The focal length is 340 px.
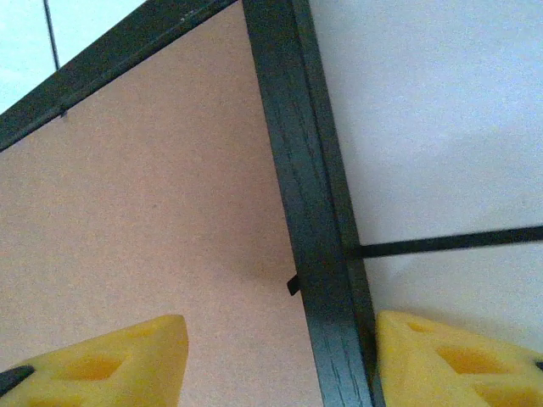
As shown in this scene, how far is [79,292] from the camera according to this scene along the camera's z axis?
0.593 feet

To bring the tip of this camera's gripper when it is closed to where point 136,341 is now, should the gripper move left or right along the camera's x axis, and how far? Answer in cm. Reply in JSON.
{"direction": "left", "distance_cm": 3.2}

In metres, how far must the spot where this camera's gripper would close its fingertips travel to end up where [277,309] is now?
0.022

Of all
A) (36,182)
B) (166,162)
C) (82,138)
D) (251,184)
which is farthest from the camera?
(36,182)

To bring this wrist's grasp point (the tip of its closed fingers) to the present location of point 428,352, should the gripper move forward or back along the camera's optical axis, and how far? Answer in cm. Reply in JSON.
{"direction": "back", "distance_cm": 2.7}

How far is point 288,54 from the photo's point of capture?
0.097 metres

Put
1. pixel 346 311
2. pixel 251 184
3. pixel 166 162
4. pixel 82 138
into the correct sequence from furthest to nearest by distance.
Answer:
pixel 82 138
pixel 166 162
pixel 251 184
pixel 346 311

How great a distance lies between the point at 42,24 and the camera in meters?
0.180

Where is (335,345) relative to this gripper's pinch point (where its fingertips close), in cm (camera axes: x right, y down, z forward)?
(1.6, 0.5, 0.2)

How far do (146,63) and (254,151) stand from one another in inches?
2.59

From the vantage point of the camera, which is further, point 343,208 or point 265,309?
point 265,309

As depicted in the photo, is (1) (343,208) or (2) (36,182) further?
(2) (36,182)

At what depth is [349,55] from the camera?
9.6 cm

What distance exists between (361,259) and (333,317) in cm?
1.9

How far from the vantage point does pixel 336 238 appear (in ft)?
0.303

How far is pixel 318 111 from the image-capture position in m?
0.095

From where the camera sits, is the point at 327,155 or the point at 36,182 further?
the point at 36,182

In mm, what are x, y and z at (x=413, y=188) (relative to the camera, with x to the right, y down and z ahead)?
(39, -5, 92)

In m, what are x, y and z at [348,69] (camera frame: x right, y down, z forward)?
(0.022, -0.040, 0.096)

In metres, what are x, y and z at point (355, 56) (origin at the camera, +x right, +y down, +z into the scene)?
(0.024, -0.043, 0.095)

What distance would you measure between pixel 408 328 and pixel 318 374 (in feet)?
0.117

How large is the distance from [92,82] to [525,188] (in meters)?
0.169

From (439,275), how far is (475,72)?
0.053 m

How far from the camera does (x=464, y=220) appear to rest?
8.6 centimetres

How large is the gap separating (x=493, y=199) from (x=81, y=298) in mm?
192

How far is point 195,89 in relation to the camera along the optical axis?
0.126 metres

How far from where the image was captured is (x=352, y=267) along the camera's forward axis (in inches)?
3.70
